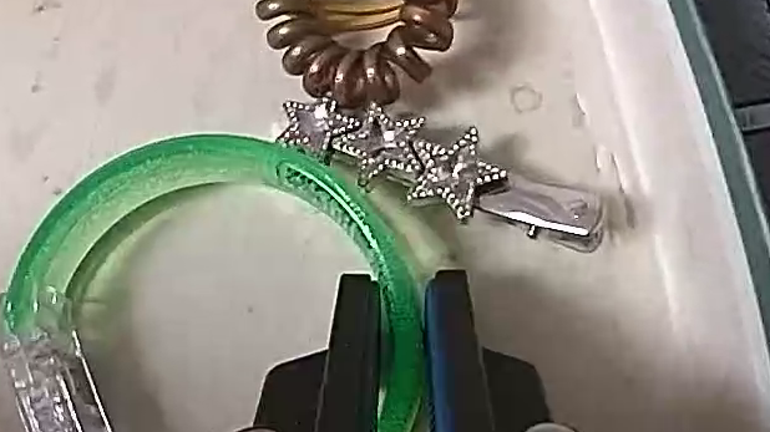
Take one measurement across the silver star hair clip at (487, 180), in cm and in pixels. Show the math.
Actual span ≈ 6.3 cm
Endpoints: (284, 109), (602, 221)
Apparent span = √((602 - 284)² + (221 - 109)²) = 337 px
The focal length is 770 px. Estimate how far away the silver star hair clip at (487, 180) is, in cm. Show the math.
Distance = focal length · actual span / apparent span = 770 · 6.3 / 337 = 14.4 cm
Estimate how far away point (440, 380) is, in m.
0.09
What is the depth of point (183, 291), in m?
0.14
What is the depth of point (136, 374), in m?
0.13
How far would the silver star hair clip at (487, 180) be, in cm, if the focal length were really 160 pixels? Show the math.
Distance = focal length · actual span / apparent span = 160 · 6.3 / 337 = 3.0 cm
